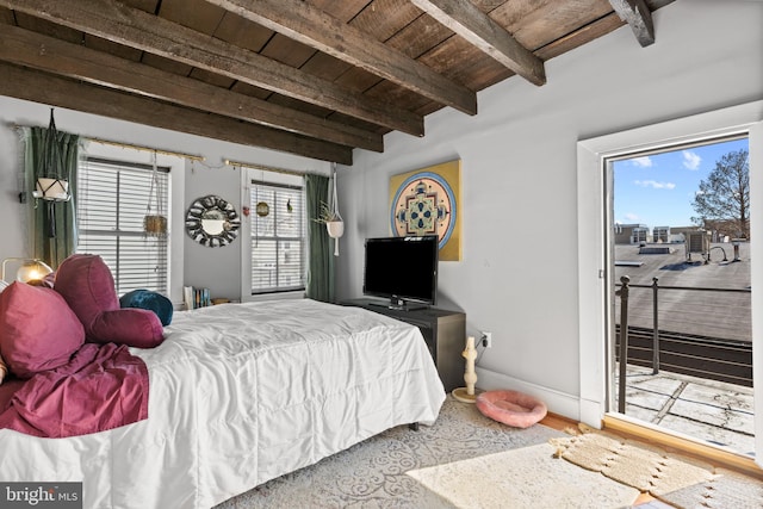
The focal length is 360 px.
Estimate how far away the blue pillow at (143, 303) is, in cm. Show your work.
Edge pixels: (120, 297), (171, 320)
True size ≈ 31.7 cm
Size in the image = √((171 - 120)² + (320 - 297)²) = 56 px
Distance = focal length · true size / size in the image = 360 · 31.7 / 56 = 203.8 cm
